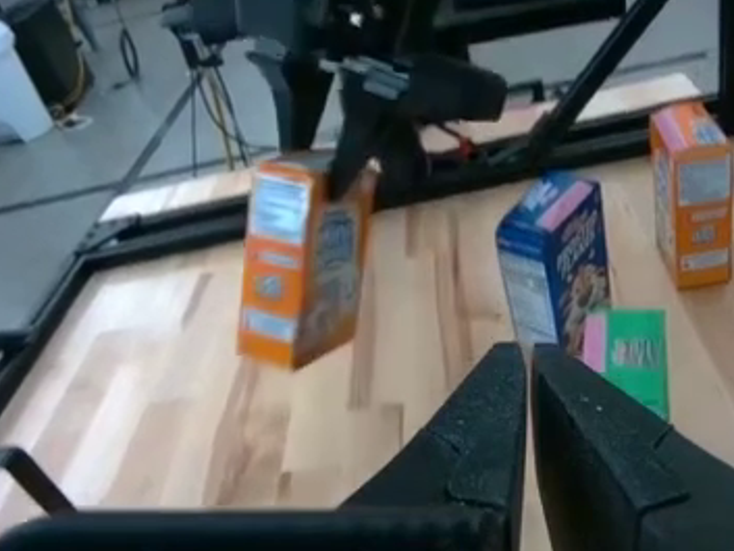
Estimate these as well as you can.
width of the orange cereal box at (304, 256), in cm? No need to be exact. 8 centimeters.
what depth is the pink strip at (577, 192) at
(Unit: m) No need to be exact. 0.45 meters.
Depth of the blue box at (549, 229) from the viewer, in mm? 425 millimeters.
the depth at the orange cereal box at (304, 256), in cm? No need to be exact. 40 centimeters.
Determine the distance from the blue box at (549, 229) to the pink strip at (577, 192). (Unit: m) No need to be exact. 0.04 meters.
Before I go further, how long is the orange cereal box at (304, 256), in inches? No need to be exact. 5 inches.
